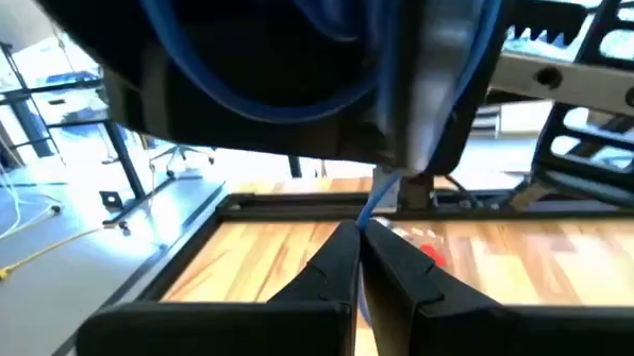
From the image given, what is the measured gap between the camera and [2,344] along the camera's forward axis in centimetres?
157.2

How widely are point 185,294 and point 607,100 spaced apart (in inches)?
20.13

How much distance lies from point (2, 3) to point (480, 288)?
13.786 ft

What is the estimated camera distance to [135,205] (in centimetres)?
270.5

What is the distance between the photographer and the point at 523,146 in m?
2.513

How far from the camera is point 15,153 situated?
364.4 cm

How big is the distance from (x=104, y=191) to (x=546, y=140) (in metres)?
3.227

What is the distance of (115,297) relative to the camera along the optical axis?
176.9 centimetres

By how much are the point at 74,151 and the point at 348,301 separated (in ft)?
14.865

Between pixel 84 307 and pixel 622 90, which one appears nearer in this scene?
pixel 622 90

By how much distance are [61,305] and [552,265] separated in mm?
2176

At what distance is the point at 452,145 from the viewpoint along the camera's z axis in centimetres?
9.6

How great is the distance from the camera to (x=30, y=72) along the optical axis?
3184 mm

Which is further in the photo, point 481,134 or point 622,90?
point 481,134

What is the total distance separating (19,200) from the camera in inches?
124.52

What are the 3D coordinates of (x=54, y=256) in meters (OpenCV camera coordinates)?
(-1.696, 0.509, 2.211)

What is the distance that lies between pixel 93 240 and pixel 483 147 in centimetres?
288.6

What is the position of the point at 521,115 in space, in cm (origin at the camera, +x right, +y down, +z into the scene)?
(161.5, -49.5, 268.3)

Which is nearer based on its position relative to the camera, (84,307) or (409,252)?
(409,252)

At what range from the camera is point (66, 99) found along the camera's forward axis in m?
2.245

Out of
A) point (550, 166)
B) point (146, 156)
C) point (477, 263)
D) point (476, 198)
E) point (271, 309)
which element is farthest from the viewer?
point (146, 156)

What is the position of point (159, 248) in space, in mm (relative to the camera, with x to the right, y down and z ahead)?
(-992, 441, 2153)

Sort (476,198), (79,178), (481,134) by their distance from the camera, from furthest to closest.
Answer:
(79,178)
(481,134)
(476,198)
